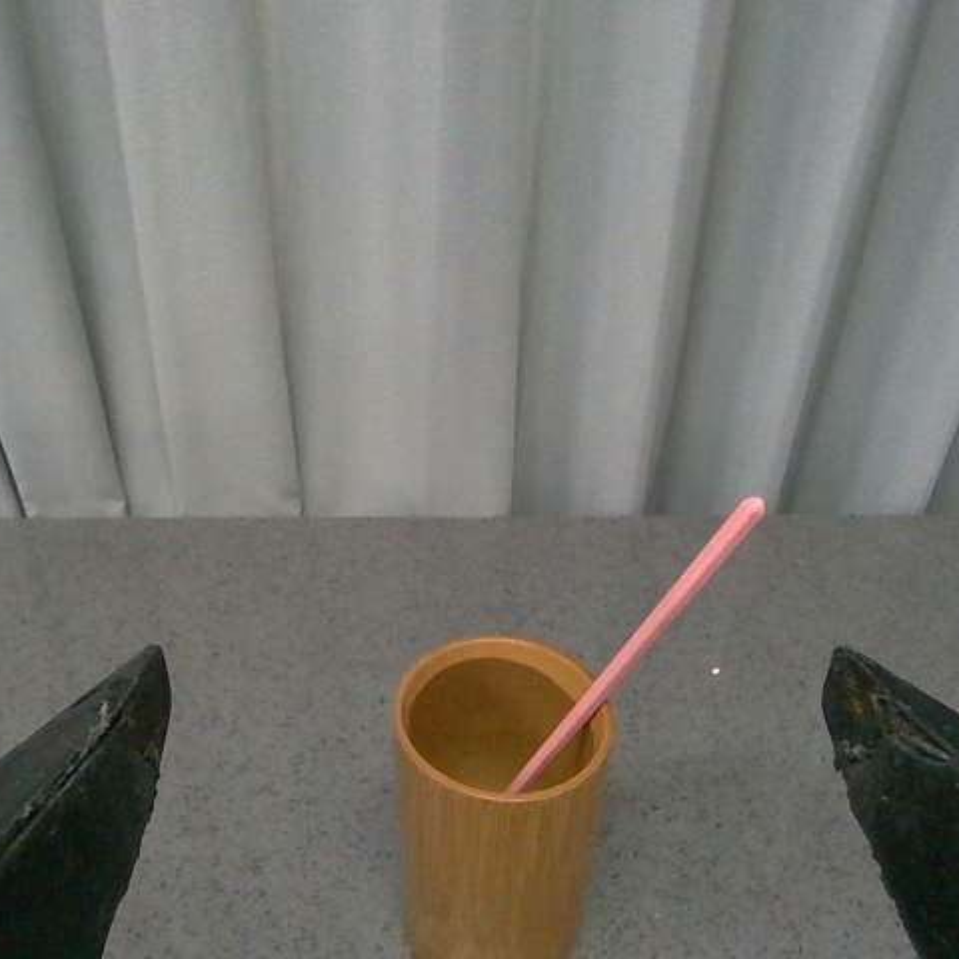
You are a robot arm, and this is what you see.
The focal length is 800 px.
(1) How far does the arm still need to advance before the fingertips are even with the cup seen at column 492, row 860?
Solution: about 4.1 inches
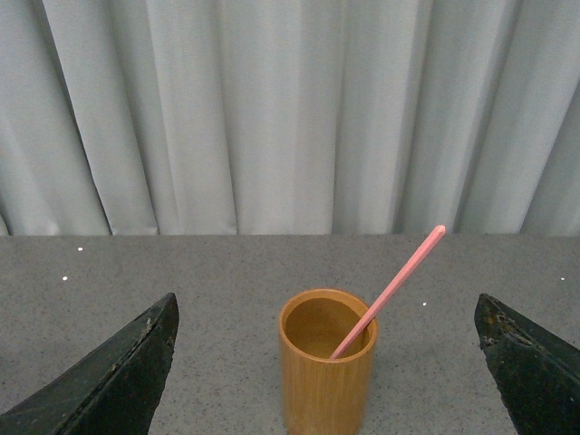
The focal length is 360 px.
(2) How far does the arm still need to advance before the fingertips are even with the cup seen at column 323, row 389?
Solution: about 4.1 inches
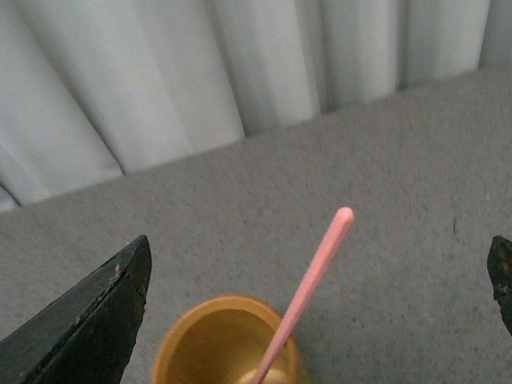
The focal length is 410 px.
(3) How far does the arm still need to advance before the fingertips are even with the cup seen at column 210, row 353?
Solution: about 3.7 inches
